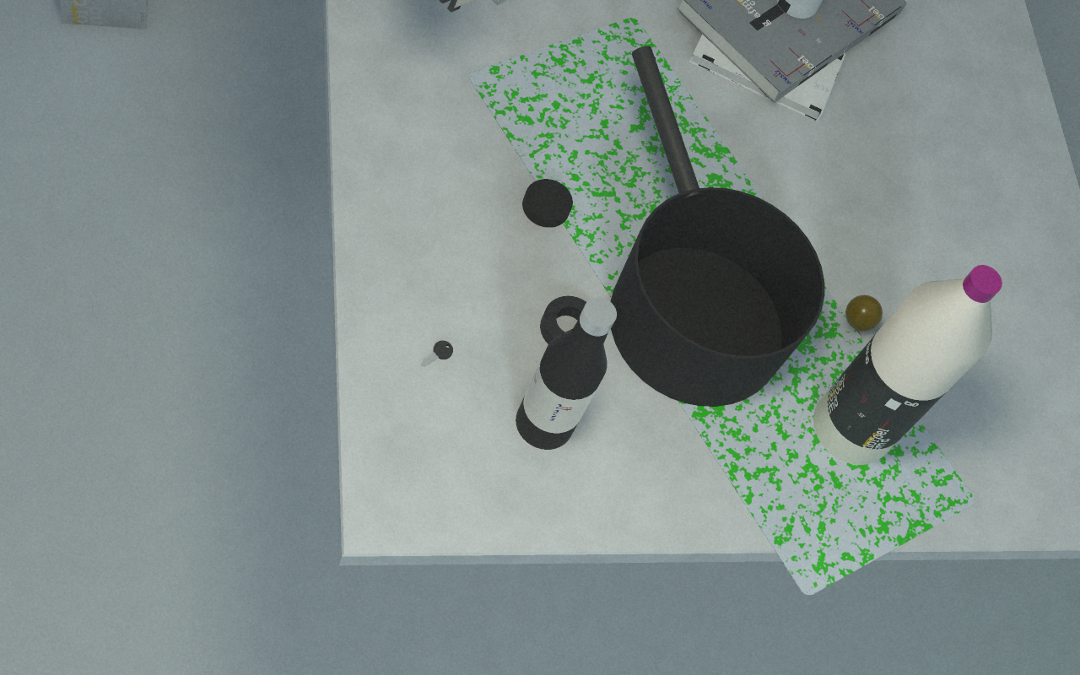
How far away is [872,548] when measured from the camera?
1.593 meters

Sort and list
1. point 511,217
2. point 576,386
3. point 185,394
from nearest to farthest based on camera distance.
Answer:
1. point 576,386
2. point 511,217
3. point 185,394

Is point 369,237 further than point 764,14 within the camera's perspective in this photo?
No

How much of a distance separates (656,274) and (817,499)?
29.5 centimetres

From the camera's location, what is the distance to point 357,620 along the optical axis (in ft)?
7.794

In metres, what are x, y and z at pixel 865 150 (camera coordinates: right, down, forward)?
(0.383, -0.220, 1.844)

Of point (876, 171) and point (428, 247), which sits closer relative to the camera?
point (428, 247)

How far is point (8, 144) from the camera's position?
8.651 ft

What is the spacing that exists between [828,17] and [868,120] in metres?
0.134

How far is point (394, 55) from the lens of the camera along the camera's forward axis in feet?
5.786

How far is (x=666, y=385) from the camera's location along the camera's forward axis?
1.609 meters

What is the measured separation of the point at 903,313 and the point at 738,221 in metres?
0.267

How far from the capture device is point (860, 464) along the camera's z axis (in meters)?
1.636

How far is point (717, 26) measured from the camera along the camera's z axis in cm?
183.7

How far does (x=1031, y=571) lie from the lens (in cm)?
266.6

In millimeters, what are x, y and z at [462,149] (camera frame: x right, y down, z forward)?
(-85, -206, 1722)

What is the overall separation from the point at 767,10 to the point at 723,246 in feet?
1.111
